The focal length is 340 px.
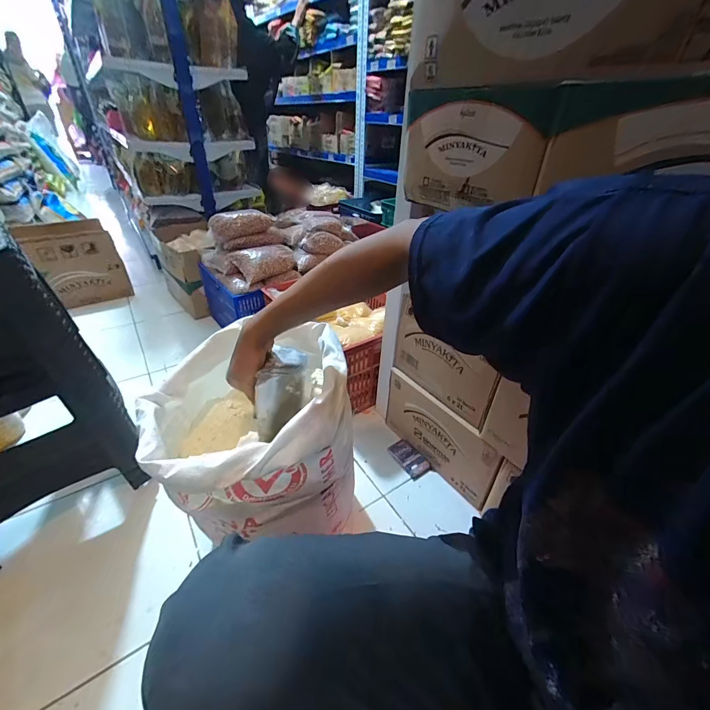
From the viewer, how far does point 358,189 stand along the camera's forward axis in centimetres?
235.8

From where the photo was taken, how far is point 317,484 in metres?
0.472

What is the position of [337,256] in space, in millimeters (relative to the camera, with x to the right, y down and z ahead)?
(-21, -123, 421)

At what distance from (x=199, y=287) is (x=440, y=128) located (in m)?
1.179

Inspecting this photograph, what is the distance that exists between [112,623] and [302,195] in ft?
8.363

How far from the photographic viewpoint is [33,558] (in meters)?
0.661

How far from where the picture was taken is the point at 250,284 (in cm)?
114.3

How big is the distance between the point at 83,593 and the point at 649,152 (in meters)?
1.053

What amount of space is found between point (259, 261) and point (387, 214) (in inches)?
38.20

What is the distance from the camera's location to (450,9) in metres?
0.459

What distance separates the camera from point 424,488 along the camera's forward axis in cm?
83.6

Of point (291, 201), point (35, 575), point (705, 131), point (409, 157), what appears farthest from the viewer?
point (291, 201)

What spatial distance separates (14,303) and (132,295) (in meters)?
1.223

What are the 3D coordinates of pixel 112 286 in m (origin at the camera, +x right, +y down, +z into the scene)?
(-1.104, -0.314, 1.540)

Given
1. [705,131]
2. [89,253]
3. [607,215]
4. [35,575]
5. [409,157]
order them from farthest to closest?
1. [89,253]
2. [35,575]
3. [409,157]
4. [705,131]
5. [607,215]

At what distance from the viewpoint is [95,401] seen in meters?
0.672

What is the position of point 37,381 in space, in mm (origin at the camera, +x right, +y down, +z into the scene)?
(-555, 46, 590)

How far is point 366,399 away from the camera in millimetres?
1064

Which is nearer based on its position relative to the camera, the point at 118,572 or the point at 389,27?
the point at 118,572

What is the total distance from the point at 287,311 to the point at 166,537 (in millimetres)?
565

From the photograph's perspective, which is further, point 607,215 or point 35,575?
point 35,575

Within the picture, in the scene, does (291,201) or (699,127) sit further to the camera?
(291,201)

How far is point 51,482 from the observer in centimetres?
65.4
